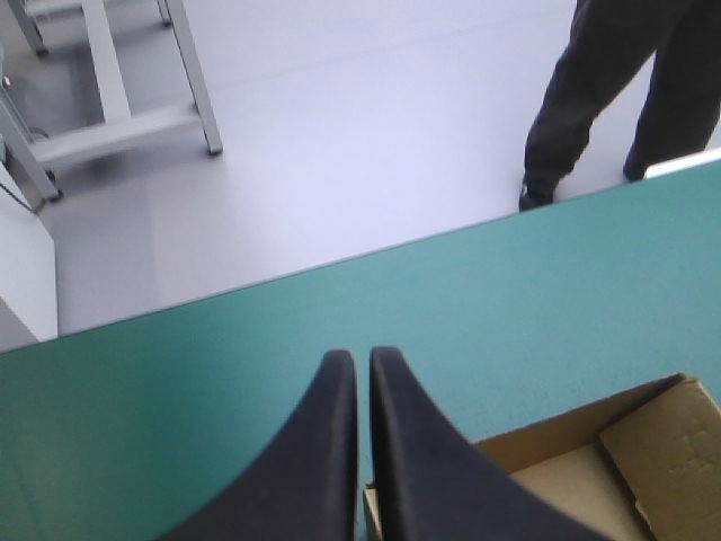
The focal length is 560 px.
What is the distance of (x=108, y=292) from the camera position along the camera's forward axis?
1.369m

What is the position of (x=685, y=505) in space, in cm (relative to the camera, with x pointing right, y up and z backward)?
(23.6, -18.9, -40.5)

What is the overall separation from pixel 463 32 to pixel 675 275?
5.396ft

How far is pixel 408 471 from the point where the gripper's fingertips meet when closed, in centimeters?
4.7

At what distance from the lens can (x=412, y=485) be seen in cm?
6.9

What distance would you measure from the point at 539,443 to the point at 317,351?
0.716 ft

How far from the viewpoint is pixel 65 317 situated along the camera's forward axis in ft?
4.360

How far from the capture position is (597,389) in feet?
1.694

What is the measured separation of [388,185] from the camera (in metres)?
1.569

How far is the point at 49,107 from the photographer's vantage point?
71.88 inches

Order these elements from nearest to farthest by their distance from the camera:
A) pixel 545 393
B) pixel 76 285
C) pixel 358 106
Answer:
pixel 545 393 < pixel 76 285 < pixel 358 106

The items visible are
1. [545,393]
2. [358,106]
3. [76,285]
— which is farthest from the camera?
[358,106]

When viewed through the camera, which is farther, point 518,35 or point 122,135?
point 518,35

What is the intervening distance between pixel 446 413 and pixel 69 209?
137.1 centimetres

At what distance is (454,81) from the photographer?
1854 mm

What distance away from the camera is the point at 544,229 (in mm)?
633

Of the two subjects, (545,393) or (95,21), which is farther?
(95,21)

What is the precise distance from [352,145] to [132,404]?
1.249 meters

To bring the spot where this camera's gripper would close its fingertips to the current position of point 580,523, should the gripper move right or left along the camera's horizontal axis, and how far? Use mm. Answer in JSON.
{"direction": "right", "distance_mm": 22}

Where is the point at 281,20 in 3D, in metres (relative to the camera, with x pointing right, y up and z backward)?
(-0.284, 0.833, -2.102)

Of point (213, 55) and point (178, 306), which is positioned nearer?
point (178, 306)

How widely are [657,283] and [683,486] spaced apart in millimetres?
237

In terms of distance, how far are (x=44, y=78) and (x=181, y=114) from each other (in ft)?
2.274

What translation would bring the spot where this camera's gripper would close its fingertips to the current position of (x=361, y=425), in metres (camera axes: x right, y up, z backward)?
(0.002, -0.132, -0.380)

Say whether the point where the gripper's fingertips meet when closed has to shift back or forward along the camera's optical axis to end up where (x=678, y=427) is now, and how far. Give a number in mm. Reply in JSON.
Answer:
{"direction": "forward", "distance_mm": 289}

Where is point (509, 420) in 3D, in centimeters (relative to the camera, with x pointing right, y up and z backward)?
(13.6, -15.9, -50.0)

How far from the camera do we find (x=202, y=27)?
208.2 centimetres
